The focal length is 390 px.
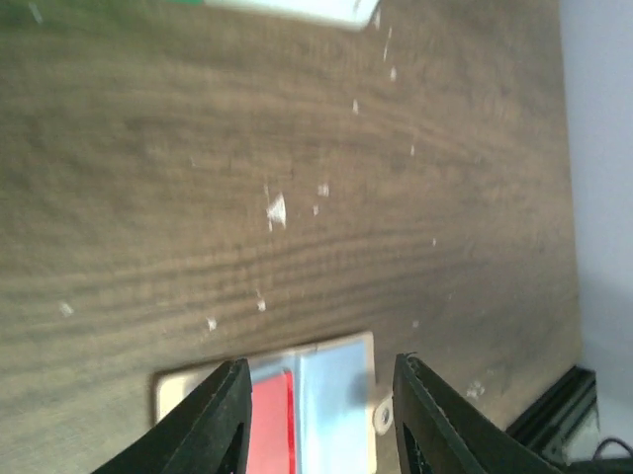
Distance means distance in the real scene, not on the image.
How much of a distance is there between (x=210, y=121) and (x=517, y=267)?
0.424 m

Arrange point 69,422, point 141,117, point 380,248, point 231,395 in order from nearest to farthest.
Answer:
point 231,395 → point 69,422 → point 141,117 → point 380,248

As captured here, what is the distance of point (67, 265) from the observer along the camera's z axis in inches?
6.53

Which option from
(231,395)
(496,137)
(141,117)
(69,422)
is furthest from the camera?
(496,137)

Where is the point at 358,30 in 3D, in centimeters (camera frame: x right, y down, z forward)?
(3.0, -16.5, 30.1)

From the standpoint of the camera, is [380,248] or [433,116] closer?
[380,248]

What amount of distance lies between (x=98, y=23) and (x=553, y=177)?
2.040 feet

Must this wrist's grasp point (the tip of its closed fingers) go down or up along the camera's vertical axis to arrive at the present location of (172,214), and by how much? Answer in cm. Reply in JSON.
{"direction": "up", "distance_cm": 4.8}

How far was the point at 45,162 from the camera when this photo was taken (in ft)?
0.531

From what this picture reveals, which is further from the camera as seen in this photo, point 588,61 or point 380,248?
point 588,61

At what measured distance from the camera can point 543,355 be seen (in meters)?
0.534

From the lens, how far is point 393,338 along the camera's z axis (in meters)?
0.313

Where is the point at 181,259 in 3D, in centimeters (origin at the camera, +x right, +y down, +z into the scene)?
(-7.2, 1.0, 19.9)

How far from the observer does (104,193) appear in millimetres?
177

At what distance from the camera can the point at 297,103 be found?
0.839 feet

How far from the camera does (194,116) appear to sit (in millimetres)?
207

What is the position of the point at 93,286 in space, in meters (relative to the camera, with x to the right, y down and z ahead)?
(-0.102, 0.021, 0.172)

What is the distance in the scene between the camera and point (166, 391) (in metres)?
0.188

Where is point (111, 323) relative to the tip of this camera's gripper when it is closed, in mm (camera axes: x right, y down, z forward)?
(-96, 3, 81)

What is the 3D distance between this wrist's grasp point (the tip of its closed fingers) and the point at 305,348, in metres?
0.157

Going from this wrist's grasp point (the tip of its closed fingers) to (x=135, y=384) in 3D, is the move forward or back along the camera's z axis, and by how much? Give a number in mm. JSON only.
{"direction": "forward", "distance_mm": 87}

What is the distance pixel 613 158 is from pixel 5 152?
800mm

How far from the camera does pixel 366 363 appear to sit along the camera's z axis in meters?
0.284

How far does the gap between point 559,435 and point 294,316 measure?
0.509 m

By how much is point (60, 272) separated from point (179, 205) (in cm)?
6.1

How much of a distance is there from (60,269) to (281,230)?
119 mm

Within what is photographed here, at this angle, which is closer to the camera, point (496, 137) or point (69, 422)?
point (69, 422)
